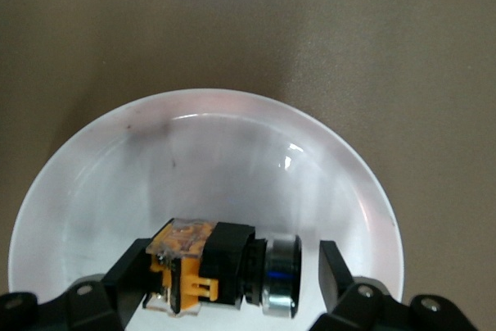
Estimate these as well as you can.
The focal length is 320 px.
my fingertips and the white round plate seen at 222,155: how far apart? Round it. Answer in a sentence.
The white round plate seen at 222,155 sits 5 centimetres from the gripper's fingertips.
